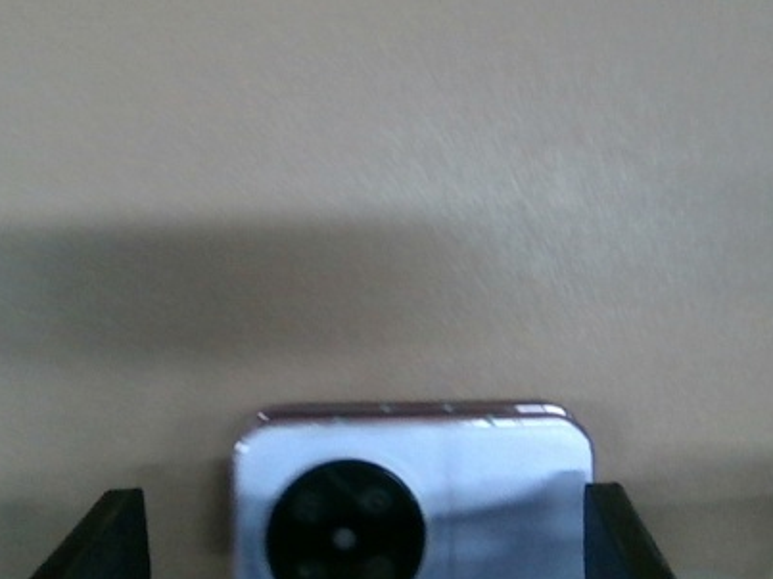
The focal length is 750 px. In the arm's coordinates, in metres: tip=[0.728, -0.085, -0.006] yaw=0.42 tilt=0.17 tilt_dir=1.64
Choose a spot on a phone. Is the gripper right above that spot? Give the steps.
Phone: at (369, 535)
Spot straight below the gripper: (366, 499)
Gap right in the picture ≈ 0.001 m
Gap up in the picture ≈ -0.006 m
Picture right, in the arm's axes = (cos(yaw), sin(yaw)) = (cos(0.42), sin(0.42)) = (0.913, 0.408)
Picture up, in the arm's axes = (-sin(yaw), cos(yaw)) = (-0.408, 0.913)
Move = gap right * picture right + gap up * picture up = 0.001 * (0.913, 0.408) + (-0.006) * (-0.408, 0.913) = (0.003, -0.005) m
Goal = tip + move = (0.728, -0.085) + (0.003, -0.005) = (0.731, -0.090) m
Distance to move = sqrt(0.003^2 + (-0.005)^2) = 0.006 m
Lined up (within 0.02 m)? 0.006 < 0.02, so yes
